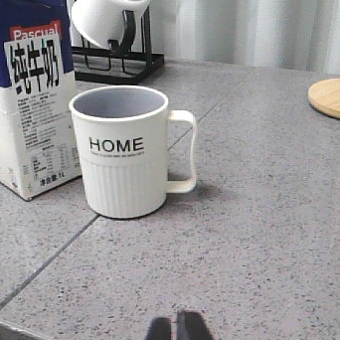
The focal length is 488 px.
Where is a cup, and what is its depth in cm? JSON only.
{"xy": [121, 151], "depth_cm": 39.8}
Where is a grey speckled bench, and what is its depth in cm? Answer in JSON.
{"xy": [335, 270], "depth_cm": 37.5}
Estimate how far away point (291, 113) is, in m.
0.637
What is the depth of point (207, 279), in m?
0.370
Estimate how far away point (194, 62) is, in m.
0.834
